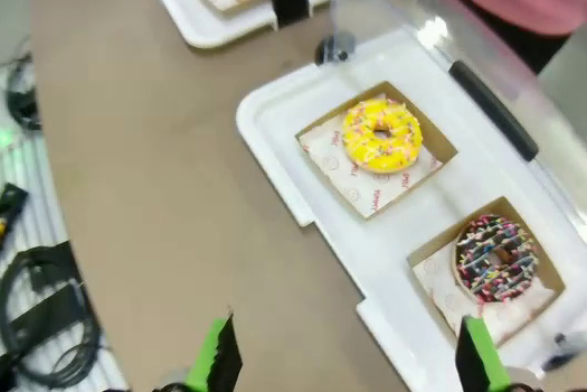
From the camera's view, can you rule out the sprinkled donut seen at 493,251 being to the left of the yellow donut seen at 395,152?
yes
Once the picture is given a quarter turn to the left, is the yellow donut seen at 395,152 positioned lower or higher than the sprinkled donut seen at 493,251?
lower
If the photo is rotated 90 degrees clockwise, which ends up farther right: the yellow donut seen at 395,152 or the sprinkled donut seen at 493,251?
the yellow donut
